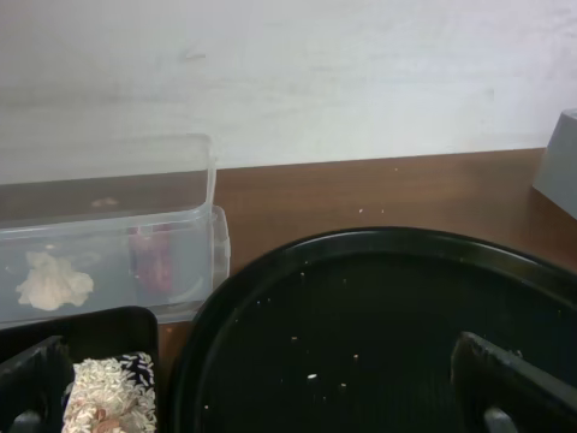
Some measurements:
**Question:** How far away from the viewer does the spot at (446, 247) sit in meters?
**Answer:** 0.409 metres

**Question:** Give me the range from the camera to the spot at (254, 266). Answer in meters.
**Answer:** 0.369 metres

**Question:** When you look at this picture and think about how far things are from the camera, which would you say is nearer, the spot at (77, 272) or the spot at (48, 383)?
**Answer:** the spot at (48, 383)

